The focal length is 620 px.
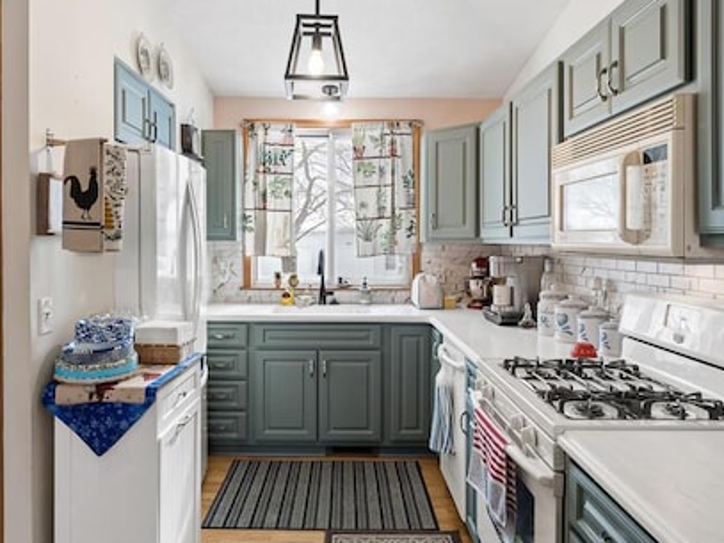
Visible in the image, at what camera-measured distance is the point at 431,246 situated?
181 inches

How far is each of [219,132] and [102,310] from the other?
6.61 feet

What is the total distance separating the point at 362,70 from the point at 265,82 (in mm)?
688

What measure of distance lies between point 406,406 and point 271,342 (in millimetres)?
932

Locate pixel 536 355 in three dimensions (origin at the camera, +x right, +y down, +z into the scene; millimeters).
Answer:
(730, 352, 2641)

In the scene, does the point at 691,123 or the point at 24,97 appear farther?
the point at 24,97

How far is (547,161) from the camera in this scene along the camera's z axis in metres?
2.78

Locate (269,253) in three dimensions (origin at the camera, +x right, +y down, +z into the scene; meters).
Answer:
(-0.68, -0.13, 4.53)

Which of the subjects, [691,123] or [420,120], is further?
[420,120]

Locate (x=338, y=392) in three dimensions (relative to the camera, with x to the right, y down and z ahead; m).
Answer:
(-0.15, 0.76, 3.88)

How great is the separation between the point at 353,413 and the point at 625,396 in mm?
2284

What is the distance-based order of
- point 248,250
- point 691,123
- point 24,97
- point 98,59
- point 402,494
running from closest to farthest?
point 691,123 → point 24,97 → point 98,59 → point 402,494 → point 248,250

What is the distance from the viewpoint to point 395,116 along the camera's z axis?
460cm

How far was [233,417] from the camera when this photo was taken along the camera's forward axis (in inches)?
152

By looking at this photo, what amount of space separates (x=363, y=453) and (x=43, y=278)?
8.22ft

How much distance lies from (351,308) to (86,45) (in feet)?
8.12

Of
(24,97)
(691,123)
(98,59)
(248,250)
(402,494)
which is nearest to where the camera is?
(691,123)

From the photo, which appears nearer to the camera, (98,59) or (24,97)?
(24,97)

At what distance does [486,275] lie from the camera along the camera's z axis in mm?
4370

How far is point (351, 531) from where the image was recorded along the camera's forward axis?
2.91 meters

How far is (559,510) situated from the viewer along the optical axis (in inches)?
60.9

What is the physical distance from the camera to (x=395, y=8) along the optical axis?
3.43 m

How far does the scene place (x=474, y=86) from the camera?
442cm
